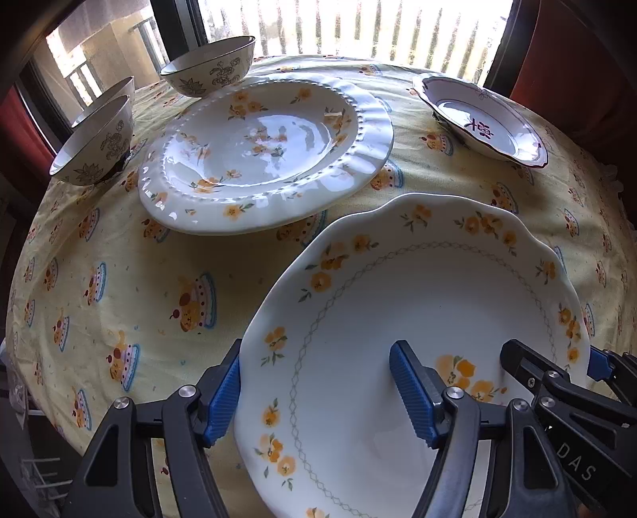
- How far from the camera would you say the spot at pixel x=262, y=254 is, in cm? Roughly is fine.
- Close to 15 cm.
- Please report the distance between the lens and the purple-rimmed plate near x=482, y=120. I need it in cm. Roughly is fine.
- Estimated at 21 cm.
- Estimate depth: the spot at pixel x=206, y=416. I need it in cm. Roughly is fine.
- Its depth is about 7 cm.
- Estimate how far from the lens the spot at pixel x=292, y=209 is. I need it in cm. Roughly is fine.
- Roughly 12 cm.
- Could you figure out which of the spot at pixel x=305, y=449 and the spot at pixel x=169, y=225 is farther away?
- The spot at pixel x=169, y=225 is the more distant one.
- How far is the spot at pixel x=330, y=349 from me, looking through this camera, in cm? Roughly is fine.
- Somewhere near 12 cm.
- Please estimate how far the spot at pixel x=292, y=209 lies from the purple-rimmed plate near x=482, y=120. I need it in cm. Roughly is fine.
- About 28 cm apart.
